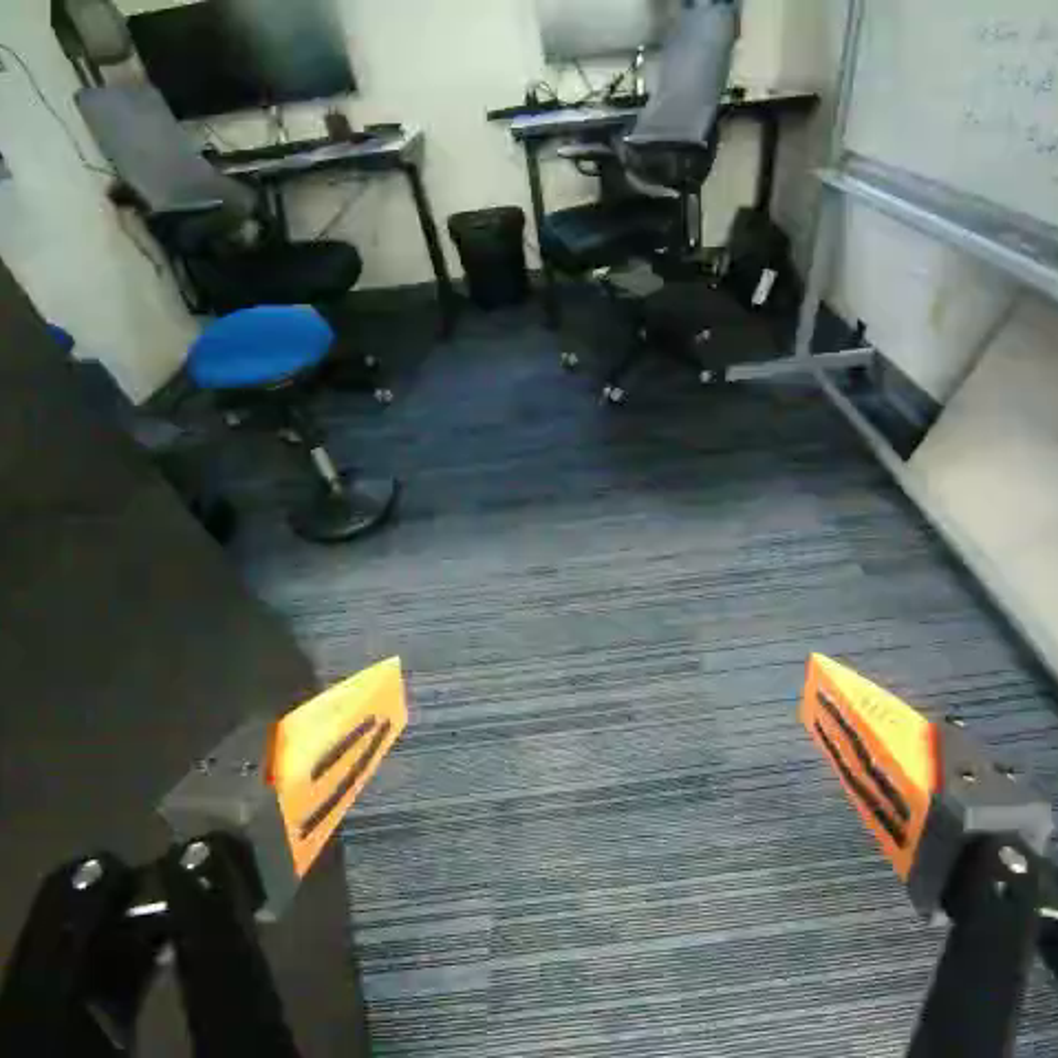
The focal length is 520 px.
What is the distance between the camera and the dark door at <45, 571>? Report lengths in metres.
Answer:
Maybe 0.47m.
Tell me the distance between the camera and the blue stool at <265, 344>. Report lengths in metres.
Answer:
1.18m, roughly.
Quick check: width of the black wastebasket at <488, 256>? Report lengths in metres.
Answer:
roughly 0.32m
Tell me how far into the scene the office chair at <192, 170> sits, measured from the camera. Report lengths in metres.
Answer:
Depth: 1.70m.
